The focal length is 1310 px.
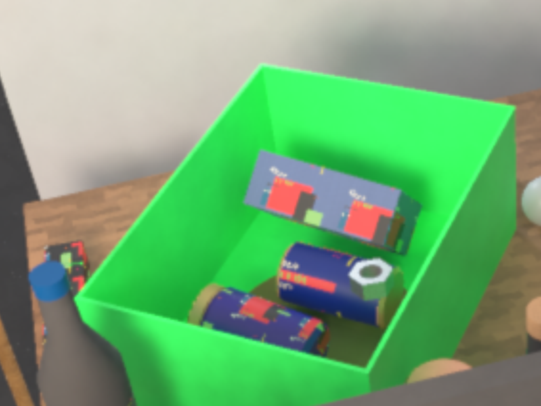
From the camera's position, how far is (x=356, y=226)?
4.556 ft

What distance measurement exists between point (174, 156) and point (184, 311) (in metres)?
0.555

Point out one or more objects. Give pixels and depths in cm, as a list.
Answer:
- nut [371,280]: 130.0 cm
- box [333,202]: 140.2 cm

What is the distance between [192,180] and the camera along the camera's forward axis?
4.581ft

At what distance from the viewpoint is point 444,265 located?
1.257 meters

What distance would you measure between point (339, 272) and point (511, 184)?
225mm

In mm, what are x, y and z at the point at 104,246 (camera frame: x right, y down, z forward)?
(-196, 51, 1558)

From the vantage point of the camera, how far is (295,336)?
128.0 cm

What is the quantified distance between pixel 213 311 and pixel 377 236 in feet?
0.649

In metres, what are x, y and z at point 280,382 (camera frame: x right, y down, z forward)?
(0.008, 0.161, 1.179)

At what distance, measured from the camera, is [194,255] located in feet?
4.696

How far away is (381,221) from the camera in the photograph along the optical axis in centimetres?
138.1

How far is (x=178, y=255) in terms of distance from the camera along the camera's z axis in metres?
1.400

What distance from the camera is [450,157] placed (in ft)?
4.780

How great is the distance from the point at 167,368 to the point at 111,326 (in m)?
0.066
